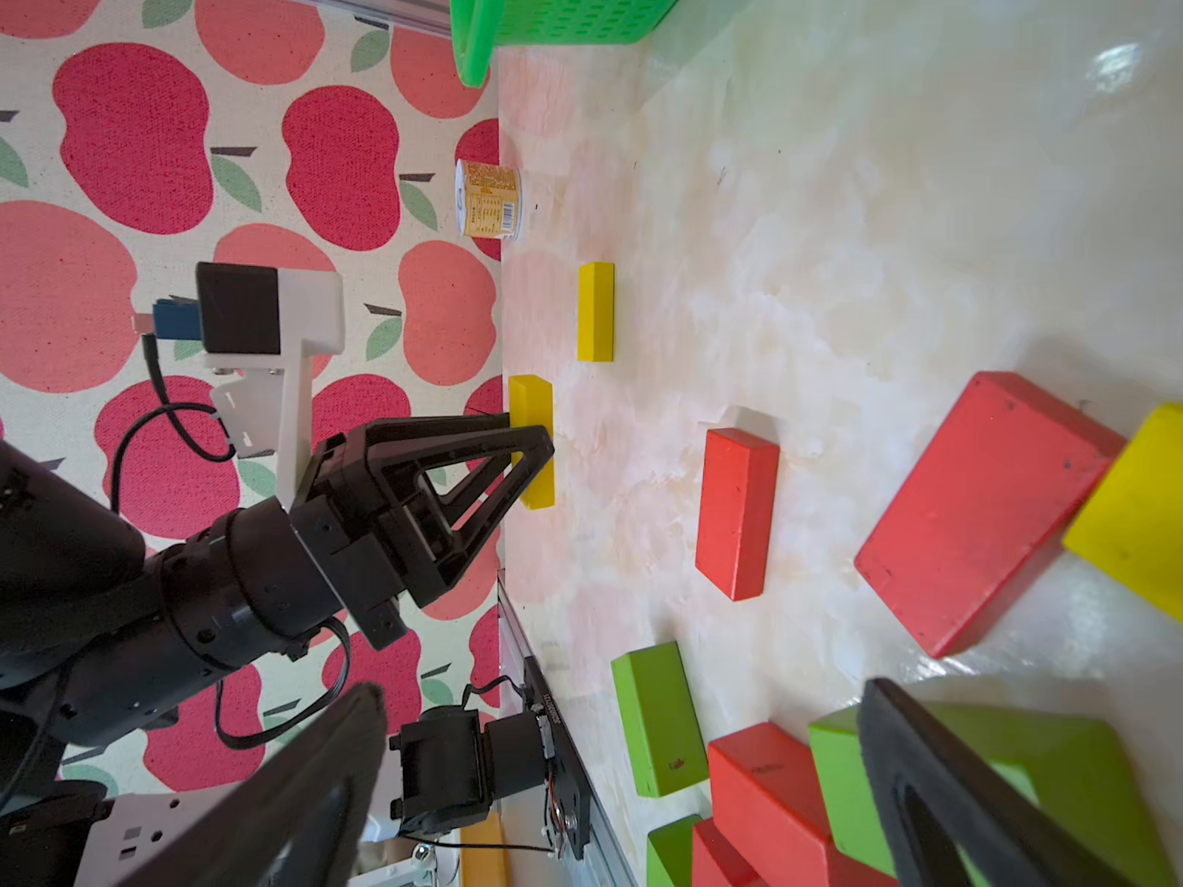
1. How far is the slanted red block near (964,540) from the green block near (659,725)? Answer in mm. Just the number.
183
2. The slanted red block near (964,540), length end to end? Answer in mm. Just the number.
62
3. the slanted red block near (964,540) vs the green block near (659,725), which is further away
green block
